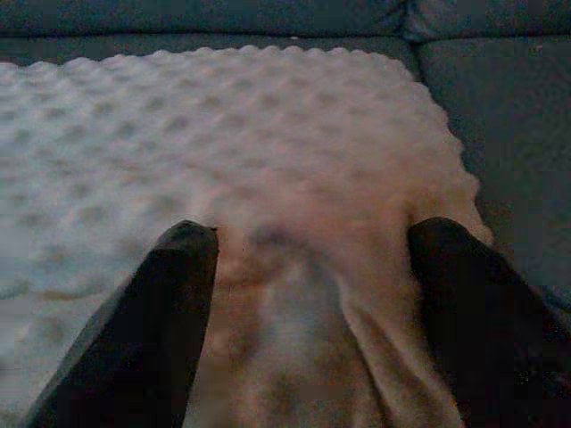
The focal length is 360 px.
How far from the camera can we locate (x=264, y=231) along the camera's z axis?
105mm

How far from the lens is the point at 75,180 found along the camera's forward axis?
0.148m

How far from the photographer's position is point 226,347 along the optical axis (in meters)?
0.096

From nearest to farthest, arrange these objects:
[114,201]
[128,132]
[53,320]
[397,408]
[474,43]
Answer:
[397,408] → [53,320] → [114,201] → [128,132] → [474,43]

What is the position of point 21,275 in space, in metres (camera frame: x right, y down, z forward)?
(-0.086, 0.021, 0.116)

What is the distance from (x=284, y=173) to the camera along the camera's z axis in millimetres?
133

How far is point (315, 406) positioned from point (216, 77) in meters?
0.175

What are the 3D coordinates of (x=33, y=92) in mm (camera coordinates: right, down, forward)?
(-145, -68, 206)

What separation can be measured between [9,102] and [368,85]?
0.653ft

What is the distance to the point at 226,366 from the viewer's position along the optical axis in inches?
3.65

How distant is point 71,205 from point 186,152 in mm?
49

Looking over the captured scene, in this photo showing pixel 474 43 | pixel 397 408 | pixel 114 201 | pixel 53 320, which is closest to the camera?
pixel 397 408

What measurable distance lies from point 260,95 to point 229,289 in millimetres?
118

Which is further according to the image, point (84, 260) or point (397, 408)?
point (84, 260)

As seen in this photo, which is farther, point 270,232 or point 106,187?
point 106,187

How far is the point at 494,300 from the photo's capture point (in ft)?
0.215

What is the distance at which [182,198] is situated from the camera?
0.421ft

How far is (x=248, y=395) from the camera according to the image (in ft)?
0.289

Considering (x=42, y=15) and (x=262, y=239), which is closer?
(x=262, y=239)

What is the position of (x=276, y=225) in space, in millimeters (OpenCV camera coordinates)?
(-3, 4, 105)

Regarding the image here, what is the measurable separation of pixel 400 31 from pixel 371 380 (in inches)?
14.69

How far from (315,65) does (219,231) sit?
0.458ft

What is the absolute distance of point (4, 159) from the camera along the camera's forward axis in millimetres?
166
